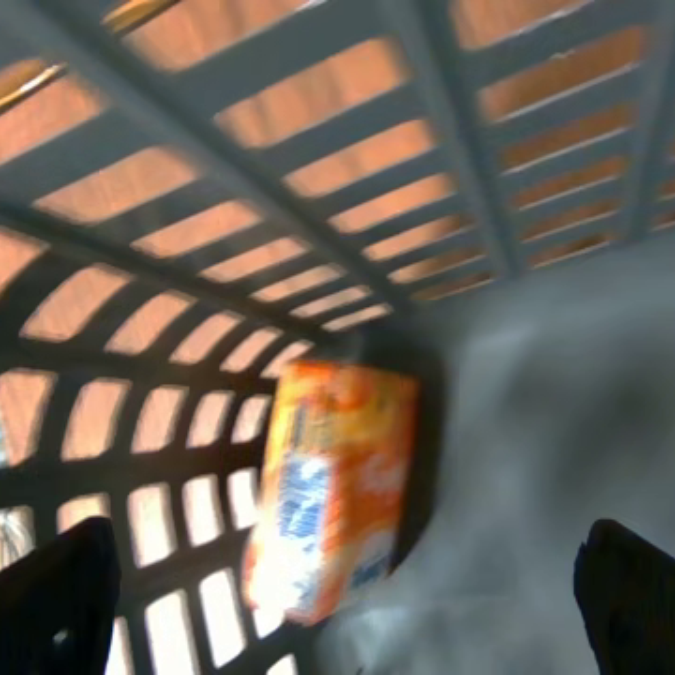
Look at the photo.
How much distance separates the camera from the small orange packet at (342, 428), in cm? about 18.0 centimeters
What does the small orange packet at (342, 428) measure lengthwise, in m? about 0.076 meters
